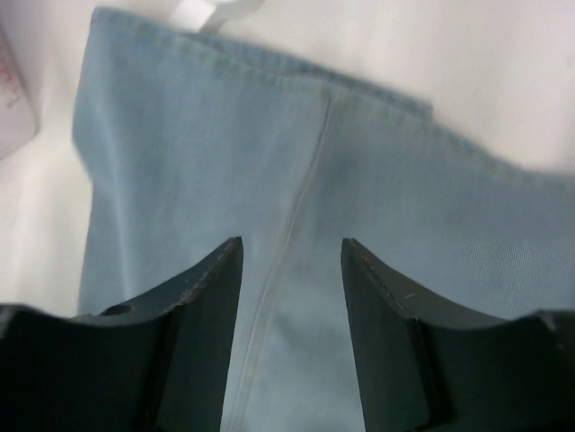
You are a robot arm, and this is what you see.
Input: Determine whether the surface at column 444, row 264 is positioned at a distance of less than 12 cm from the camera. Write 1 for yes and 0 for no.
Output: 0
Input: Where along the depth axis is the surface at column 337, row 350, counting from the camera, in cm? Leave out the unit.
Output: 28
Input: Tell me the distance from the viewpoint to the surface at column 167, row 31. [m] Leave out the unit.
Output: 0.31
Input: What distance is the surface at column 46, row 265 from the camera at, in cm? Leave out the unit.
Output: 36
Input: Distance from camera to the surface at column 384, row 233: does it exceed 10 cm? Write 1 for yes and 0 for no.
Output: 1
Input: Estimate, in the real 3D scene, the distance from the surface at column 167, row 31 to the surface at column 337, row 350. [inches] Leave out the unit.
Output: 13
